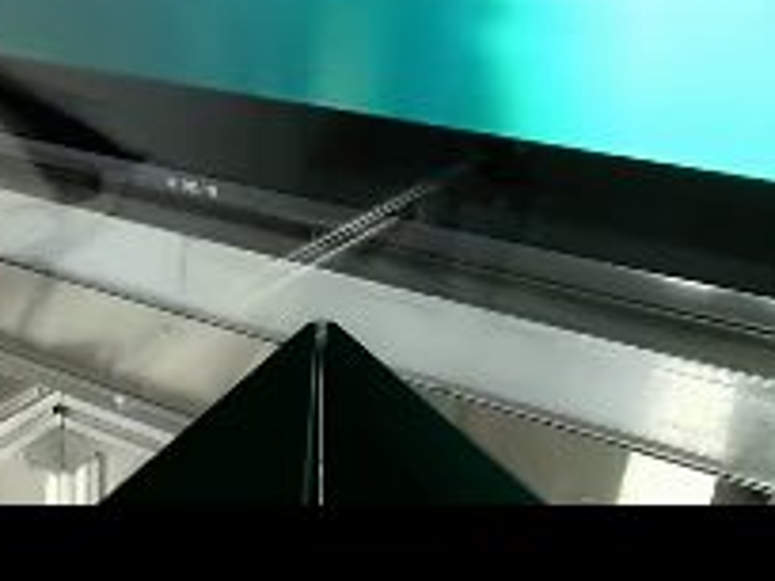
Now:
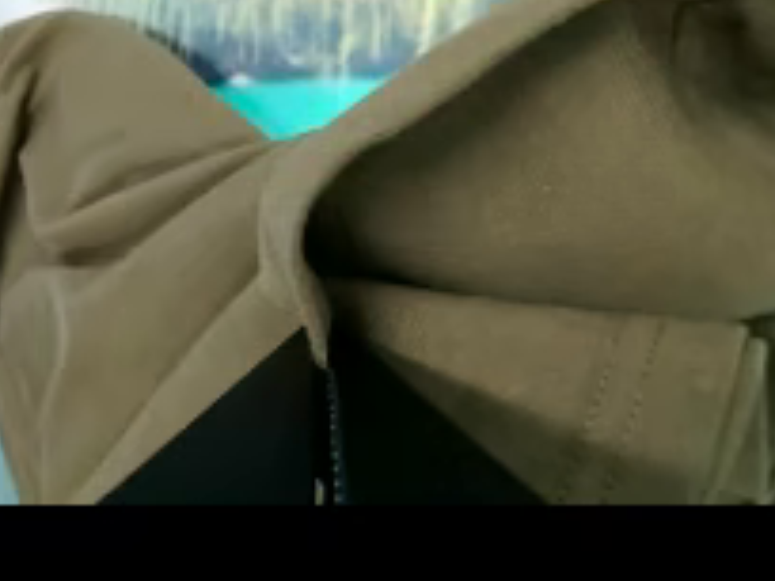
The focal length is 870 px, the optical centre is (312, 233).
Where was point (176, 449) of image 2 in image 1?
on the gripper
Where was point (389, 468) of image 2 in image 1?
on the gripper
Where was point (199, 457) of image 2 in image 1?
on the gripper
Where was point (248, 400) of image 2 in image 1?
on the gripper
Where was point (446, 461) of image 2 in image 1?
on the gripper
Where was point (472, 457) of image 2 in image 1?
on the gripper
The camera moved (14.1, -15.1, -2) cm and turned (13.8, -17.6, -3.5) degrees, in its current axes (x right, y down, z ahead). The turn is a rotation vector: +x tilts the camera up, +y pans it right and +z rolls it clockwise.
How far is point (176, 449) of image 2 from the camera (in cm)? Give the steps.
Same point in image 1: it moves with the camera, so can't triangulate
Depth by eye ~ 11.5 cm
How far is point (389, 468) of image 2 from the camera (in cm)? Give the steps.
Same point in image 1: it moves with the camera, so can't triangulate
Depth by eye ~ 11.1 cm
